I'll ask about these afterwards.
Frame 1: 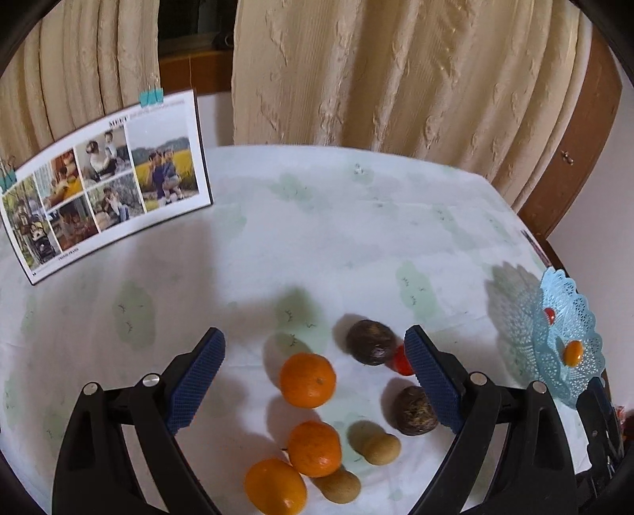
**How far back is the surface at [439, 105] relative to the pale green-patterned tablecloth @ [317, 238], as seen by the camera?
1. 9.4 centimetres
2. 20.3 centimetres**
2

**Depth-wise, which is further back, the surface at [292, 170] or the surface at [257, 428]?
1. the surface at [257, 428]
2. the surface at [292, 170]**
2

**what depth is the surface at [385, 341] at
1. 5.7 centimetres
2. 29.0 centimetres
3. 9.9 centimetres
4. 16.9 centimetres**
4

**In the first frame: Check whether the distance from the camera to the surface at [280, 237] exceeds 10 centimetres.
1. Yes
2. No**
1

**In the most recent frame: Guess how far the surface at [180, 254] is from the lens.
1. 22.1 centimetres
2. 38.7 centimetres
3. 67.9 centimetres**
1

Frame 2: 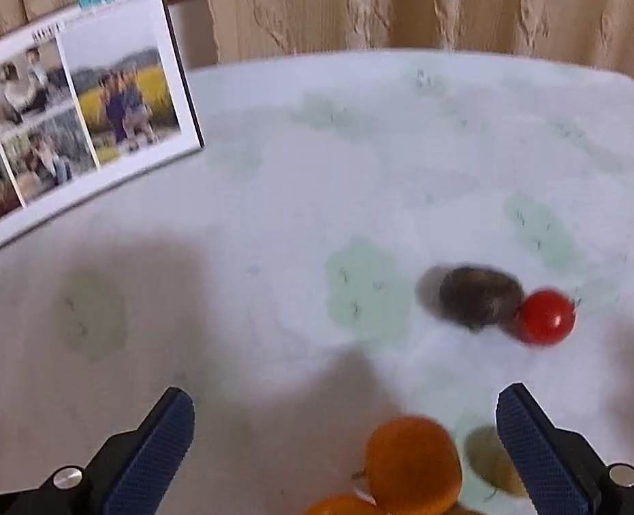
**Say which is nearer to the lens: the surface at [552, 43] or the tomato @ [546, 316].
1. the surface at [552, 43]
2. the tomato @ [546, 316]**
2

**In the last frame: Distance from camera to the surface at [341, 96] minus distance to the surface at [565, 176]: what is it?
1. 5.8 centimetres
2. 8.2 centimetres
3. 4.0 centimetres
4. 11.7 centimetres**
2

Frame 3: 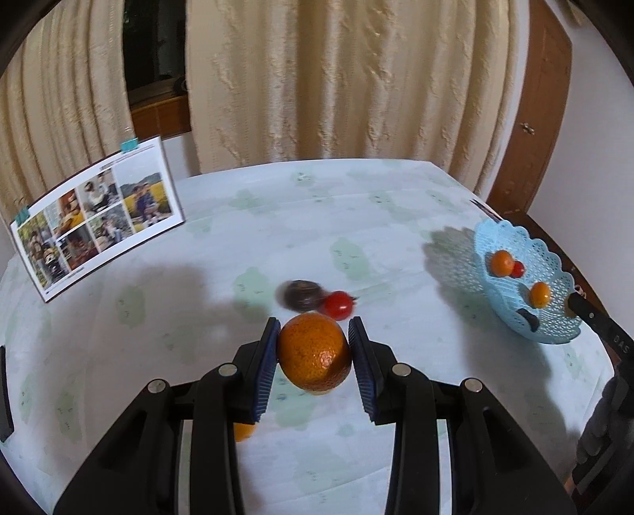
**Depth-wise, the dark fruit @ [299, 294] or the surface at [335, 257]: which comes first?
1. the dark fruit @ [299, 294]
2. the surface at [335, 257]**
1

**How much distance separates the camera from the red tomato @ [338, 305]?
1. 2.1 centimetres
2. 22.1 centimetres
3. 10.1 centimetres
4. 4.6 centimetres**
2

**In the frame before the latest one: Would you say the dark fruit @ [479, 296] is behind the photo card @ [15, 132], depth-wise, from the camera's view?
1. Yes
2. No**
2

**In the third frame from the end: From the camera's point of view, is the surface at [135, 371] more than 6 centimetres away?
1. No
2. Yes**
2

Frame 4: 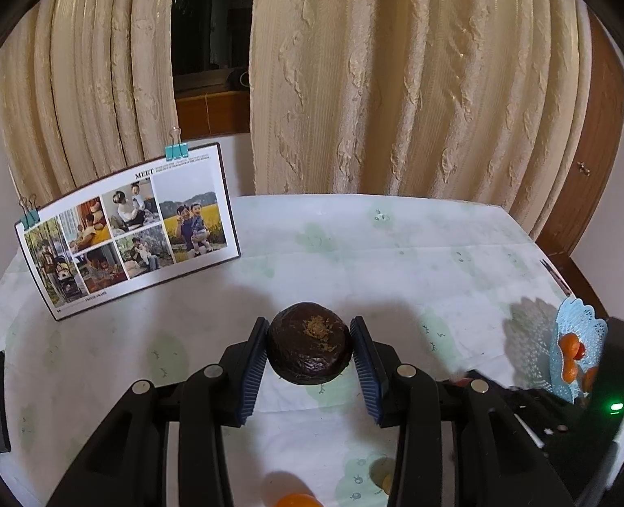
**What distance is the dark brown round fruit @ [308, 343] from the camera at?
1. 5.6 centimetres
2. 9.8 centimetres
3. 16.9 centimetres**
2

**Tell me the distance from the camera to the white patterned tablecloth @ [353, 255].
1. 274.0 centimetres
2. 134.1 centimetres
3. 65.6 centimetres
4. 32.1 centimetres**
4

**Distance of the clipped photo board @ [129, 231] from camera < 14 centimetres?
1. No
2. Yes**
1

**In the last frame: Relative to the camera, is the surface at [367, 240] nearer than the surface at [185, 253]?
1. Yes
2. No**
2

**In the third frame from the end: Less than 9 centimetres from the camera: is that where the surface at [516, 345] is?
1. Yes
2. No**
2

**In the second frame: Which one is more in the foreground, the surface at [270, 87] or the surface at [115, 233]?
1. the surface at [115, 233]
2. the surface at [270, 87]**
1

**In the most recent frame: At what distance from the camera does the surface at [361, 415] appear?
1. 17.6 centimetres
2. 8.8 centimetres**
1

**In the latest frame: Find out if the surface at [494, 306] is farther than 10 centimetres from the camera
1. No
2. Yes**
2

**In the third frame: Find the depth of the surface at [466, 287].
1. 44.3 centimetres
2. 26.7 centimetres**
2

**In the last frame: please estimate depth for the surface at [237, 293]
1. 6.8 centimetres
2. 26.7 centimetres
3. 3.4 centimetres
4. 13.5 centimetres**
2

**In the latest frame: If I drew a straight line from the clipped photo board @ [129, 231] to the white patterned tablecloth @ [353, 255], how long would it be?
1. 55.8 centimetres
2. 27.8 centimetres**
2

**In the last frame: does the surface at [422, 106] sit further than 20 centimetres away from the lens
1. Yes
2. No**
1

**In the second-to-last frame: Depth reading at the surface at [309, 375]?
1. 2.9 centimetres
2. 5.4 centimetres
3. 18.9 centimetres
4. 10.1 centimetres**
4

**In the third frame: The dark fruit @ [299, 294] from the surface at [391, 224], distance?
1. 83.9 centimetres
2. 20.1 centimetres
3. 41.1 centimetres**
2

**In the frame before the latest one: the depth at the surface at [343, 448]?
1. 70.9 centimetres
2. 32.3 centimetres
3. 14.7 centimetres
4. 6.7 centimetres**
3

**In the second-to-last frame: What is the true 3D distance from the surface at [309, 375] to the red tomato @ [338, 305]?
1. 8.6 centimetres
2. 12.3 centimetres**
2

